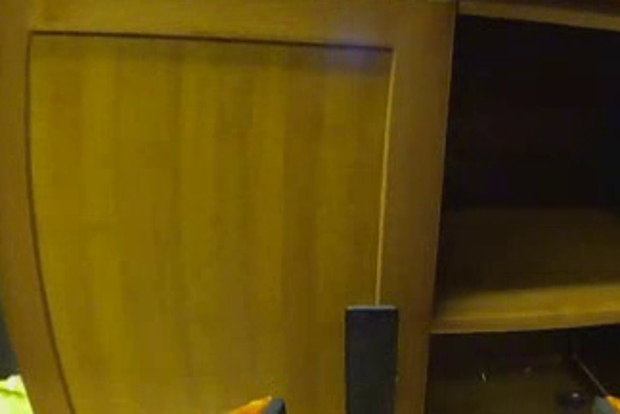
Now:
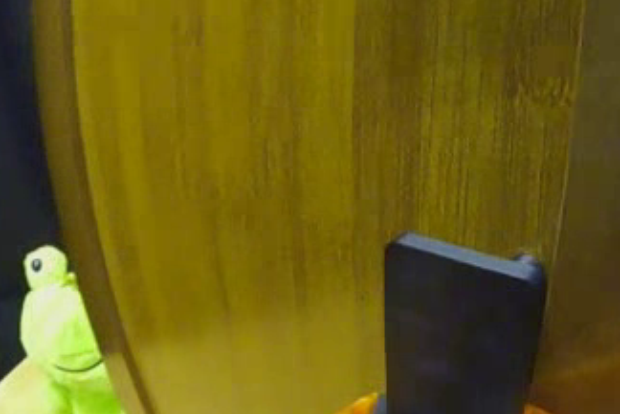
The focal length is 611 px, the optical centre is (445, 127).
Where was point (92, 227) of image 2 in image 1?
[46, 362]
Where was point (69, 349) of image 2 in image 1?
out of view
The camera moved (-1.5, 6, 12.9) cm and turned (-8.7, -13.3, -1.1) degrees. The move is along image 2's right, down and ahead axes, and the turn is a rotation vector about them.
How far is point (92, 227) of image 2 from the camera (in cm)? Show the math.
Same point in image 1: (46, 362)
Lens distortion: too large to triangulate
Estimated depth ≈ 24.4 cm
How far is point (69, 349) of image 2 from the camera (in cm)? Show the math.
Same point in image 1: out of view, so can't triangulate
Estimated depth ≈ 38.3 cm
